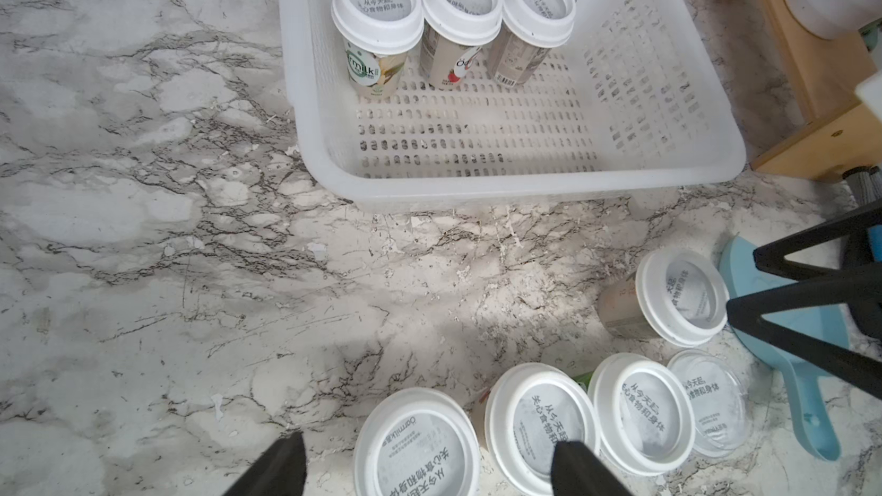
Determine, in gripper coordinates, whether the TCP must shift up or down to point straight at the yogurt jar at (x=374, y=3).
up
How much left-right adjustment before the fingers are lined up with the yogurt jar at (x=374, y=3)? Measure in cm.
left 4.0 cm
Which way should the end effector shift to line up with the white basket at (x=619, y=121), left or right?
right
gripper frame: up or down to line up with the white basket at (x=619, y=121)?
up
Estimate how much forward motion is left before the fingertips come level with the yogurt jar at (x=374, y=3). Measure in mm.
~267 mm
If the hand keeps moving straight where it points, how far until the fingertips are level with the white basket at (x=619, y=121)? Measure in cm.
~31.2 cm
